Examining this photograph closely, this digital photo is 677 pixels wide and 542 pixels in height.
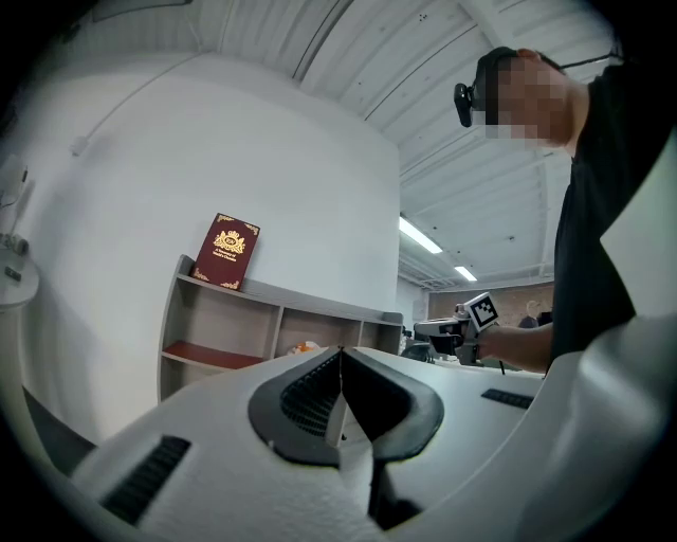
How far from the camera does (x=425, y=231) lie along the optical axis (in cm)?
269.4

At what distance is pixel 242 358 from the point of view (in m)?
0.443

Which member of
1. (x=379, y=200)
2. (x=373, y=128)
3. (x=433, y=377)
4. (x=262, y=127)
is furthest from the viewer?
(x=373, y=128)

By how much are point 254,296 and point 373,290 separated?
590 mm

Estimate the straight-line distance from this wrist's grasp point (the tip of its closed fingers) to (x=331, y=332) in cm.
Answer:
60.0

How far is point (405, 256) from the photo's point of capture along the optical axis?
366.3 centimetres

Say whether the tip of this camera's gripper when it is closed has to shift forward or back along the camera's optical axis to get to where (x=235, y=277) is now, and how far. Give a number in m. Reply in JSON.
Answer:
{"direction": "forward", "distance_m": 0.335}

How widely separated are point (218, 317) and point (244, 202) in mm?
439

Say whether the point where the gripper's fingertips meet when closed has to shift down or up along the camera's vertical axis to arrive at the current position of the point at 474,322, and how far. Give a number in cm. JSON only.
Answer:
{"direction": "down", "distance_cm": 5.8}

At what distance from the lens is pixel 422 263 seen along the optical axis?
150.48 inches

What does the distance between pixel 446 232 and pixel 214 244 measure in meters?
3.210

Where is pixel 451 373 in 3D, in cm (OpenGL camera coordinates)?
(5.7, -5.3, -6.2)

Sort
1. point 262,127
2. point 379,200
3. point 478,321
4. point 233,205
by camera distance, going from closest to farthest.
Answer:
point 478,321 < point 233,205 < point 262,127 < point 379,200

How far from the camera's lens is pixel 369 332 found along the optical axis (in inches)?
30.46

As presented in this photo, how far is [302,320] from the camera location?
0.609 meters

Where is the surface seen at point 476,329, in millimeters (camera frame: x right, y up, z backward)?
(285, -126, -257)

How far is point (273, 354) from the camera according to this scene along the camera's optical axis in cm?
41.6

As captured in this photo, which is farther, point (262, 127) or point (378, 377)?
point (262, 127)

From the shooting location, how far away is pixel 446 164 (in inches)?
54.52

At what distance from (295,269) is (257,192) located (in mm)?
363

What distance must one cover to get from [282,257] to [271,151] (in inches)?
20.94

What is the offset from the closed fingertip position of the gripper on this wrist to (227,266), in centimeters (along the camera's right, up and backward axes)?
(-34.9, 6.0, -32.9)

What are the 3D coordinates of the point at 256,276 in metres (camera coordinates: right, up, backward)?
(-0.298, -0.030, -0.546)

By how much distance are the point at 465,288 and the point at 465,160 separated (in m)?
4.283

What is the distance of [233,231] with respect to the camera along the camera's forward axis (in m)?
0.461

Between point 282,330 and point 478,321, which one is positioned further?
point 282,330

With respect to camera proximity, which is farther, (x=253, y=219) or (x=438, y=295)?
(x=438, y=295)
